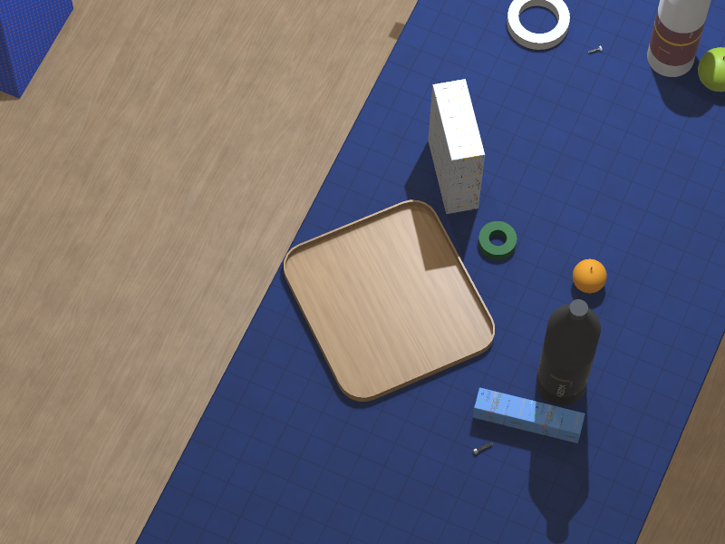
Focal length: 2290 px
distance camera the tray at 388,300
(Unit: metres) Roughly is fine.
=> 4.0 m
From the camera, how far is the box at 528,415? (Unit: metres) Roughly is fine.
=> 3.9 m
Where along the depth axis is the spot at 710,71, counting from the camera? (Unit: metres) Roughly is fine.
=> 4.2 m
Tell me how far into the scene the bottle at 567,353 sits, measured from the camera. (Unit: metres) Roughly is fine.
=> 3.8 m
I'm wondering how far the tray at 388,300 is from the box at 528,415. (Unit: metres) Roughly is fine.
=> 0.3 m
